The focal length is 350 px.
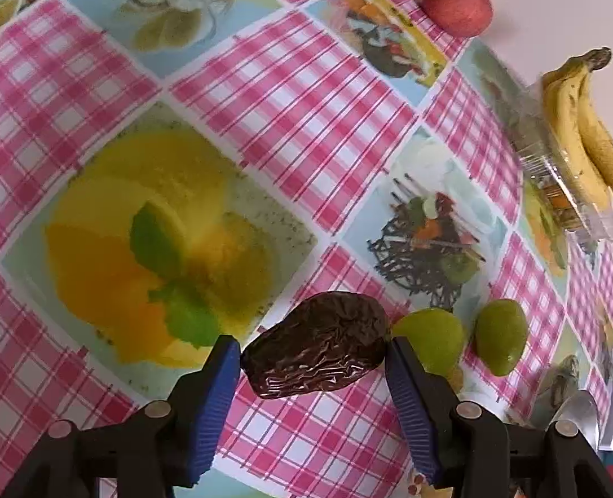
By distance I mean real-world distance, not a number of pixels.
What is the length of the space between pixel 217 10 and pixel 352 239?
176mm

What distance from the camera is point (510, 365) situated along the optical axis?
197 millimetres

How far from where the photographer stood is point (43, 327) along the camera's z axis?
0.115 metres

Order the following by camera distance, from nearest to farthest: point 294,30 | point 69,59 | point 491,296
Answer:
point 69,59, point 294,30, point 491,296

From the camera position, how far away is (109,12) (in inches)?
6.01

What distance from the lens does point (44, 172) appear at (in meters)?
0.126

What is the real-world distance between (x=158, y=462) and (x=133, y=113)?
158 mm

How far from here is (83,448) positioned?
61 mm

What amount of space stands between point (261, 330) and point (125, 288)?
66mm

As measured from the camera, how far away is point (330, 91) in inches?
8.20

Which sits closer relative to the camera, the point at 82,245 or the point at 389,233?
the point at 82,245

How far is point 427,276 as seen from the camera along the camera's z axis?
0.695ft

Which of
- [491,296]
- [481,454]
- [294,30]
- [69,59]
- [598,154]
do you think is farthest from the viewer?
[598,154]

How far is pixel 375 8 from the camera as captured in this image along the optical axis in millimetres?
253

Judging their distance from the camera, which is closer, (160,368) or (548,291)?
(160,368)

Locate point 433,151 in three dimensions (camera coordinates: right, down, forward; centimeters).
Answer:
(9.4, -7.1, 23.6)

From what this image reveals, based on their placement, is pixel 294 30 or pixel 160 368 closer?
pixel 160 368

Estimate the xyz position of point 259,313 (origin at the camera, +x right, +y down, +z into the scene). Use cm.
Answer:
(-2.2, 3.0, 16.1)

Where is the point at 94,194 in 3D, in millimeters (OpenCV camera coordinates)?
(-98, -25, 137)

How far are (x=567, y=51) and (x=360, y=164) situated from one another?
37.1 centimetres

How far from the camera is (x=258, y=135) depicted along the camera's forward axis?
0.180 meters

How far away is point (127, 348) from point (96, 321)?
0.018m

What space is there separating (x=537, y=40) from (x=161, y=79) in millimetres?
441
